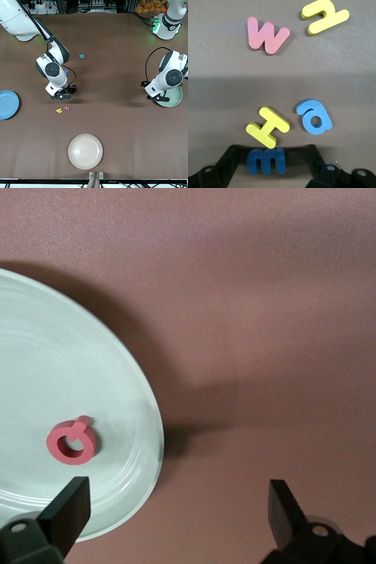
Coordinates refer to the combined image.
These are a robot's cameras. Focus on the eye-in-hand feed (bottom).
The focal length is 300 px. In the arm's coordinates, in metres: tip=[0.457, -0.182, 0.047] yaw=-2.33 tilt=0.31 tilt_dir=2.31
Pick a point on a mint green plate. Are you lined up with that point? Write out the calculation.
Mint green plate: at (8, 360)
Spot straight below the gripper: (185, 436)
Error right in the picture: about -0.112 m
Error up in the picture: about 0.060 m
Picture right, in the arm's axes = (cos(yaw), sin(yaw)) = (cos(-2.33), sin(-2.33)) = (-0.688, -0.725)
Picture up, in the arm's axes = (-sin(yaw), cos(yaw)) = (0.725, -0.688)
Move = error right * picture right + error up * picture up = -0.112 * (-0.688, -0.725) + 0.060 * (0.725, -0.688) = (0.121, 0.040) m
Target = tip + move = (0.457, -0.182) + (0.121, 0.040) = (0.578, -0.142) m
Distance to move = sqrt(0.121^2 + 0.040^2) = 0.127 m
Lined up (within 0.02 m)? 0.127 >= 0.02, so no
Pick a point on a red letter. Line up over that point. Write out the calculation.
Red letter: at (71, 442)
Spot straight below the gripper: (185, 436)
Error right in the picture: about -0.080 m
Error up in the picture: about 0.000 m
Picture right, in the arm's axes = (cos(yaw), sin(yaw)) = (cos(-2.33), sin(-2.33)) = (-0.688, -0.725)
Picture up, in the arm's axes = (-sin(yaw), cos(yaw)) = (0.725, -0.688)
Move = error right * picture right + error up * picture up = -0.080 * (-0.688, -0.725) + 0.000 * (0.725, -0.688) = (0.055, 0.058) m
Target = tip + move = (0.457, -0.182) + (0.055, 0.058) = (0.512, -0.124) m
Distance to move = sqrt(0.055^2 + 0.058^2) = 0.080 m
Lined up before moving (within 0.02 m)? 0.080 >= 0.02, so no
